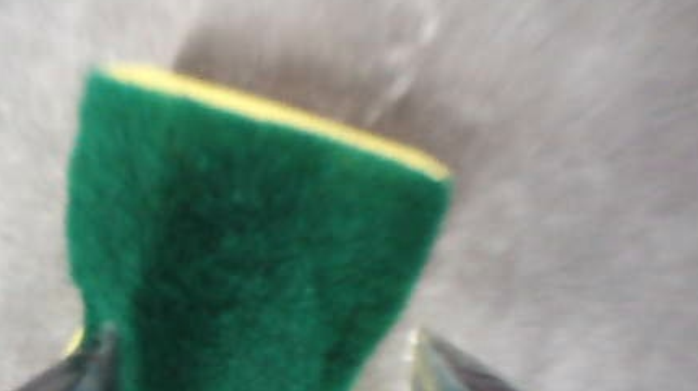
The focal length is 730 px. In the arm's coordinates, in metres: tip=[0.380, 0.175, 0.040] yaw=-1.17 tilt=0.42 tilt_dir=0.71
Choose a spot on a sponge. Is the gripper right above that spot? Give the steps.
Sponge: pixel (249, 234)
Going straight down, the gripper lands at: (267, 350)
Offset right in the image ≈ -0.004 m
Offset up in the image ≈ 0.021 m
Image right, in the arm's axes = (cos(yaw), sin(yaw)) = (cos(-1.17), sin(-1.17)) = (0.390, -0.921)
Image up, in the arm's axes = (-sin(yaw), cos(yaw)) = (0.921, 0.390)
Move = offset right × image right + offset up × image up = -0.004 × (0.390, -0.921) + 0.021 × (0.921, 0.390) = (0.018, 0.012) m
Target = tip + move = (0.380, 0.175) + (0.018, 0.012) = (0.398, 0.187) m
Distance to move = √(0.018² + 0.012²) = 0.022 m
Lined up (within 0.02 m)? 0.022 ≥ 0.02, so no
